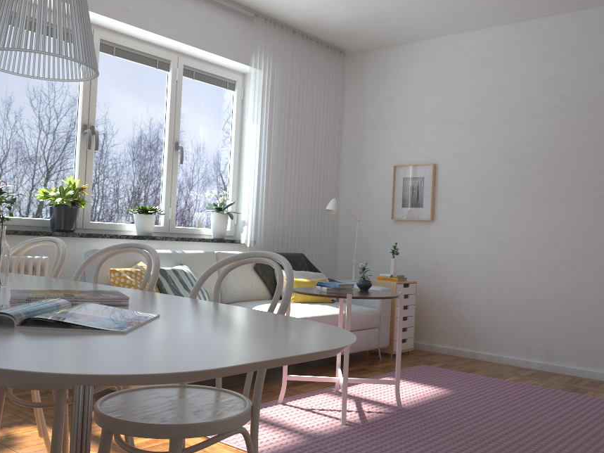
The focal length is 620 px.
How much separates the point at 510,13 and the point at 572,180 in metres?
1.47

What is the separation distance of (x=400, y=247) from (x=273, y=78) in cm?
197

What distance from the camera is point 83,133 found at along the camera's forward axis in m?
4.50

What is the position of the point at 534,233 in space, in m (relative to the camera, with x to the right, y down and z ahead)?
(1.92, 0.06, 5.10)

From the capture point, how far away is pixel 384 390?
13.2ft

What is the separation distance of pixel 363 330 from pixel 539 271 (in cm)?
155

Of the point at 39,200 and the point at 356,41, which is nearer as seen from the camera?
the point at 39,200

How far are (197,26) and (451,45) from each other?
230cm

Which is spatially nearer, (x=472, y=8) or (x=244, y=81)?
(x=472, y=8)

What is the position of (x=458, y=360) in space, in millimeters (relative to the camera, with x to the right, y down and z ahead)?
(1331, 1142, 5275)

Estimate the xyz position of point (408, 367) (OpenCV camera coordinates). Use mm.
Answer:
(841, 1109, 4875)

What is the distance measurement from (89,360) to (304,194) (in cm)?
505

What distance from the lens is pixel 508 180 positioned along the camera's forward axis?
5270mm

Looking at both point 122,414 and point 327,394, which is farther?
point 327,394

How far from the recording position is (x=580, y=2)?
15.7ft

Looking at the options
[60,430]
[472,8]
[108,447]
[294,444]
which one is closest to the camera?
[108,447]

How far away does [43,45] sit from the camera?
1504 mm

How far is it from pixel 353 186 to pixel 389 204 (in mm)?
484

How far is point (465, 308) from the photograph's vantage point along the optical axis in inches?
215

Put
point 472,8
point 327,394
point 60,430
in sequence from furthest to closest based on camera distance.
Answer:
1. point 472,8
2. point 327,394
3. point 60,430

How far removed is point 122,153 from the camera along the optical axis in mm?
4805

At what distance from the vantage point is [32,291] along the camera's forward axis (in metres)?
1.61

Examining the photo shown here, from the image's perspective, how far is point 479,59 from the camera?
18.0 feet
